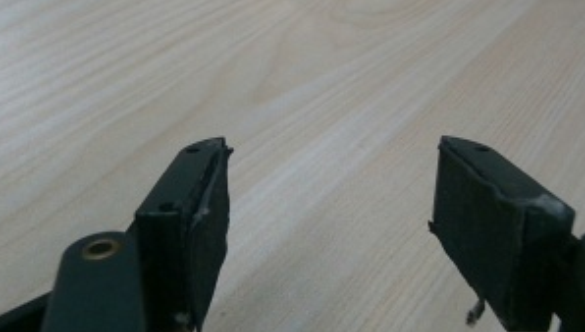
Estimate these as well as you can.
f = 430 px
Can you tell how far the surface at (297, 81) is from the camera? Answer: It's about 20.4 cm away.
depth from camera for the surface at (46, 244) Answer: Roughly 14.4 cm from the viewpoint.
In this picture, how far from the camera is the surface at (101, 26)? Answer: 20.7 cm.
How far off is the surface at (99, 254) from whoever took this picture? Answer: That's 6.8 cm.
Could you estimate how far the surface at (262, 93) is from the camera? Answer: 19.6 cm, roughly.
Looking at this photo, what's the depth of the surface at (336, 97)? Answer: Looks like 20.2 cm.
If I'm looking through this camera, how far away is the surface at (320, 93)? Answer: I'd say 20.1 cm.
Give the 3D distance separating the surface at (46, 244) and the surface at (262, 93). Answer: My estimate is 10.4 cm.
